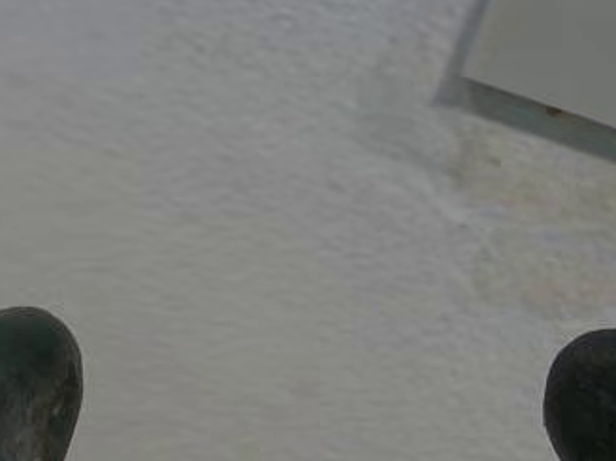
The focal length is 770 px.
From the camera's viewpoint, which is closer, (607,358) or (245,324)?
(607,358)

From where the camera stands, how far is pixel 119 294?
24.5cm

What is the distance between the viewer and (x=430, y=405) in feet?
0.772

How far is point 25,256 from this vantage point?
0.813 ft

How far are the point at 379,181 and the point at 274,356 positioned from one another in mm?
67

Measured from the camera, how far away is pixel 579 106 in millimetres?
196

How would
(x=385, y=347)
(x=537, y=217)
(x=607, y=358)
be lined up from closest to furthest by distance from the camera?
(x=607, y=358)
(x=537, y=217)
(x=385, y=347)

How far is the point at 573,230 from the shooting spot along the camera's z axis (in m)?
0.209

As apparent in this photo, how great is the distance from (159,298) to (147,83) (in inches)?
2.66

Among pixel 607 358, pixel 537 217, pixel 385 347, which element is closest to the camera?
pixel 607 358

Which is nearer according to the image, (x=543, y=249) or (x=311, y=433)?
(x=543, y=249)

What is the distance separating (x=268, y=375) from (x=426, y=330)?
53 mm

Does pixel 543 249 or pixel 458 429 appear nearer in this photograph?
pixel 543 249

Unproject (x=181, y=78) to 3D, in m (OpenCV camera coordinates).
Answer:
(-0.036, -0.043, 0.217)

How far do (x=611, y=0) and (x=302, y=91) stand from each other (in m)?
0.078

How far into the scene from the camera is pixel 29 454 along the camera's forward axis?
0.263ft

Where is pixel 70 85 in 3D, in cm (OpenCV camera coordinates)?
(-7.0, -4.2, 22.5)

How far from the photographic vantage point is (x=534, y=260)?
0.701 feet

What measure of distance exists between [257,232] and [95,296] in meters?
0.061

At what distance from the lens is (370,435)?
0.244m

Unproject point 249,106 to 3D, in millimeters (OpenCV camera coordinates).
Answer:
(-17, -34, 216)

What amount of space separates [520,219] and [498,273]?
1.7 centimetres

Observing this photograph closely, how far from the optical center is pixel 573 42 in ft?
0.628
